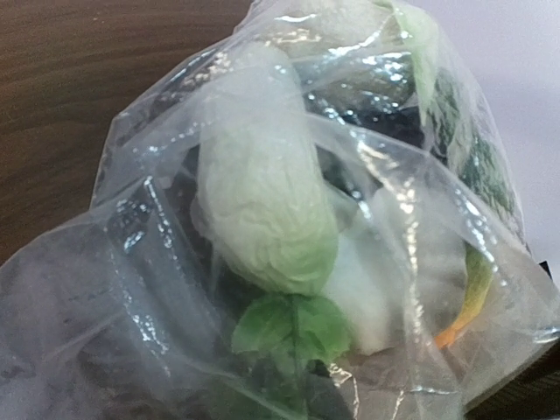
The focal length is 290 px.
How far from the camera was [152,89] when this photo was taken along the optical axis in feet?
0.451

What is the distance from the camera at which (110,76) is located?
127 mm

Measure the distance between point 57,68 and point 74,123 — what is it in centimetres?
4.4

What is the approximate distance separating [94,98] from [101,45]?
0.155 ft

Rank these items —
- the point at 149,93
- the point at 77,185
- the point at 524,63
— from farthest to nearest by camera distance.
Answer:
the point at 524,63 > the point at 149,93 > the point at 77,185

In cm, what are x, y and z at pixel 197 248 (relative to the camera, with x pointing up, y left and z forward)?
(-1.2, 3.6, 11.3)

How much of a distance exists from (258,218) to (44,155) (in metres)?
0.100

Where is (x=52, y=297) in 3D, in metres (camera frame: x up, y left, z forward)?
(-0.029, 0.085, 0.081)

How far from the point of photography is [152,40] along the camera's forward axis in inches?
5.99

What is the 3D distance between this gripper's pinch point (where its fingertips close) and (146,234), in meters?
0.075

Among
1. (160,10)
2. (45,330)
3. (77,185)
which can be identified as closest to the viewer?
(45,330)

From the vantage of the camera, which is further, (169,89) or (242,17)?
(242,17)

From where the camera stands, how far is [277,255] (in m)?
0.104

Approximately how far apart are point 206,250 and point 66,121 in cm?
9.3

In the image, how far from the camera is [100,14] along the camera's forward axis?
0.138 meters

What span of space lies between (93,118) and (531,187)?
1.967 feet

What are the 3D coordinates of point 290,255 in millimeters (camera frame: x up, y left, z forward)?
(-13, -1, 104)

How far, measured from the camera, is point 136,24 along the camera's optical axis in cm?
15.1

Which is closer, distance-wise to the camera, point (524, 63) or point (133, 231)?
point (133, 231)

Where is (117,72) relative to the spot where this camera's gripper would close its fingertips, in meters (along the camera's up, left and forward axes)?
(0.134, 0.095, 0.037)

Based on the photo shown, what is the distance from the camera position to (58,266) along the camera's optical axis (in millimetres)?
86

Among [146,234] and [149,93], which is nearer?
[146,234]

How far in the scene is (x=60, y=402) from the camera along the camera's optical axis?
0.219 feet

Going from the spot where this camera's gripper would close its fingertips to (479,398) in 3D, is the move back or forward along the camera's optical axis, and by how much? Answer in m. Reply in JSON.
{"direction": "back", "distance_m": 0.044}

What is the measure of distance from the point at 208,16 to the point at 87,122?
14.4 centimetres

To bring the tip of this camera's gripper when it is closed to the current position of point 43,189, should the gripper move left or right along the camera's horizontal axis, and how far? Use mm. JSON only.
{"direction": "left", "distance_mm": 101}

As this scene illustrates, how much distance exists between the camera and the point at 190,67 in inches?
6.14
